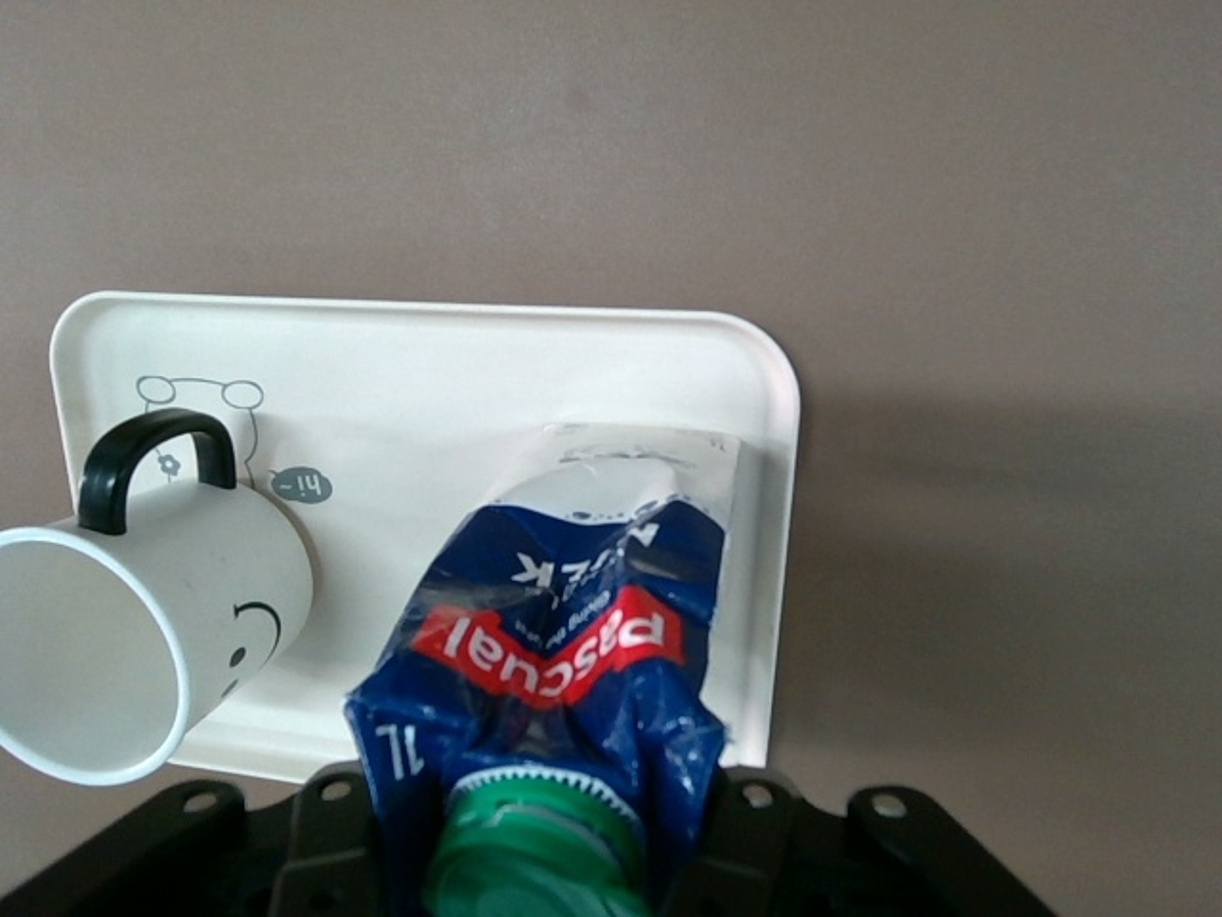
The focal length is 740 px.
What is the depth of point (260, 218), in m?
0.29
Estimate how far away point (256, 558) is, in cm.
28.4
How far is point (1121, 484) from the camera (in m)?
0.26
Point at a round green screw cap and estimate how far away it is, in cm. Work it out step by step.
Position in the image: (537, 853)
Edge pixels: (438, 847), (642, 847)
Span in pixels = 642 − 438 = 204 px
True span ≈ 2.8 cm
Distance = focal length × true span / span in pixels = 740 × 2.8 / 204 = 10.2 cm
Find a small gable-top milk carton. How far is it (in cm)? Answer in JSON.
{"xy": [566, 631], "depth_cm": 12.2}
